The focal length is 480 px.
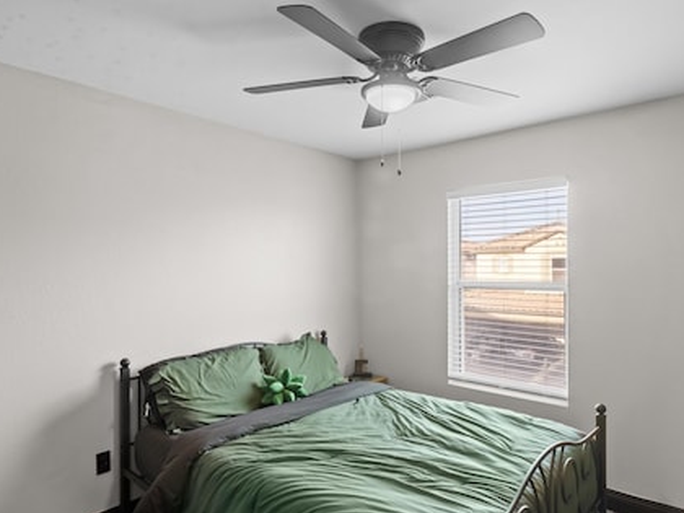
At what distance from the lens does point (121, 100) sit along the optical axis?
114 inches

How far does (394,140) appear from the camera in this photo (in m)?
3.70

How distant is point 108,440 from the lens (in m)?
2.78

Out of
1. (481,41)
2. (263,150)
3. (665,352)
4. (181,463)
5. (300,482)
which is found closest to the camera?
(481,41)

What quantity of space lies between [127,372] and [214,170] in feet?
4.61

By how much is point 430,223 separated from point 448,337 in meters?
0.93

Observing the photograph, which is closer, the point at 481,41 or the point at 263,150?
the point at 481,41

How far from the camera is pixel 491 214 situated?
3.57m

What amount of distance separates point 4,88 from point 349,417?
245cm

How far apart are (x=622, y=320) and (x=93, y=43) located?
10.5ft

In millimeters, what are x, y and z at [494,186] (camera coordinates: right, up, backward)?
(1125, 511, -3457)

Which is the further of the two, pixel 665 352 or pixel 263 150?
pixel 263 150

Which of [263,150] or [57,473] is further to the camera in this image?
[263,150]

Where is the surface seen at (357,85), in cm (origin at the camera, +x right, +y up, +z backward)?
(9, 92, -261)

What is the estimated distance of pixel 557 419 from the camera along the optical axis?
312 cm

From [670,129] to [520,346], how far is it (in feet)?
5.50

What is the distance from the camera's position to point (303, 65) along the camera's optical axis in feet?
7.80

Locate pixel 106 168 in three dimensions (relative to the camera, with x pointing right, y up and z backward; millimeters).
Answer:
(-1333, 499, -2821)

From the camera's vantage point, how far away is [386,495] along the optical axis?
178 cm

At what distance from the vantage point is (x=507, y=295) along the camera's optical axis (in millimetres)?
3493

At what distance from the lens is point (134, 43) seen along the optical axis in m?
2.22

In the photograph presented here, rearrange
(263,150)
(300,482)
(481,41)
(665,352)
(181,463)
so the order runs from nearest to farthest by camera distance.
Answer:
(481,41), (300,482), (181,463), (665,352), (263,150)

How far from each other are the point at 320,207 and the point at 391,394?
1.70 meters
